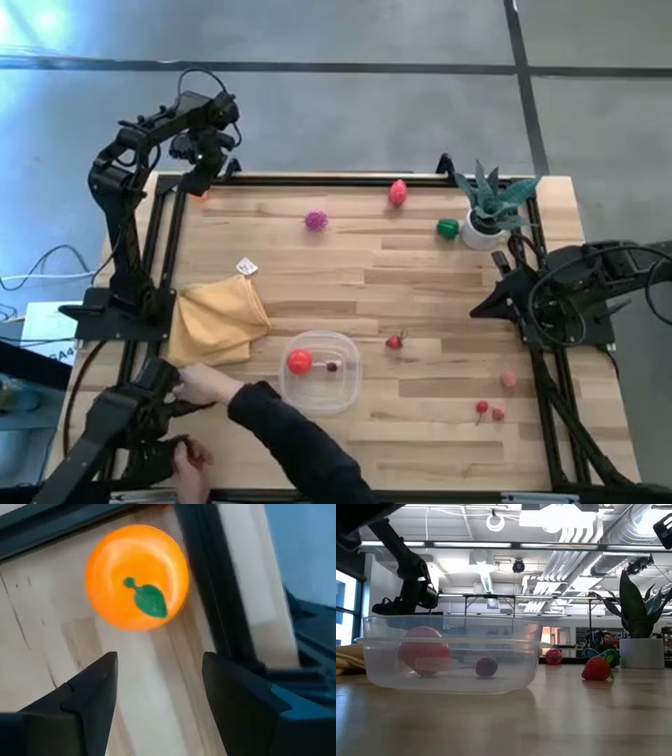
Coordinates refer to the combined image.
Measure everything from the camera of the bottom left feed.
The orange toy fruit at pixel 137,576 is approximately 0.048 m in width.
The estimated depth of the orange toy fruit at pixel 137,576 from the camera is 0.106 m.
